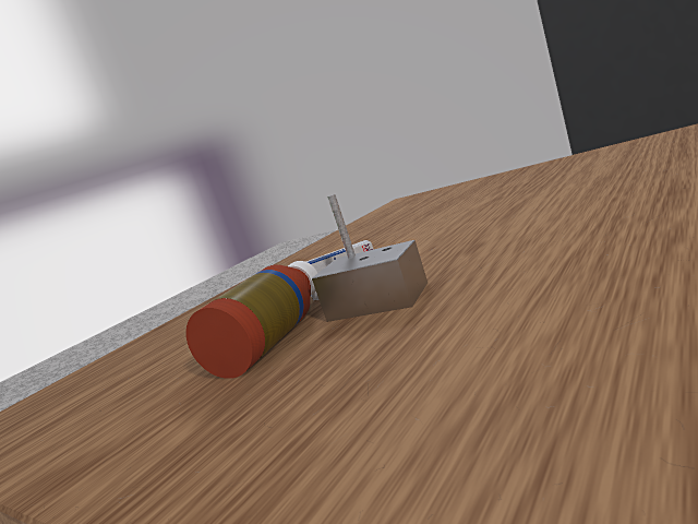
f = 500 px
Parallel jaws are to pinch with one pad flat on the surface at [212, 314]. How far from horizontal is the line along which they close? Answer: Approx. 0 degrees.
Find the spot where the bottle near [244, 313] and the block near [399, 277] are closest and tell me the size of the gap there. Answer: Approx. 11 mm.
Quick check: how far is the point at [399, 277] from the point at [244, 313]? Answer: Approx. 100 mm.
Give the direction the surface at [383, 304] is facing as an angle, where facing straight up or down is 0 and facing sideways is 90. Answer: Approx. 90 degrees.
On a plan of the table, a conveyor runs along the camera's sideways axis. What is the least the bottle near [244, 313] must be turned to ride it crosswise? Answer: Approx. 26 degrees.
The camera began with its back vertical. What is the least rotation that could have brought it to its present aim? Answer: Approx. 12 degrees.
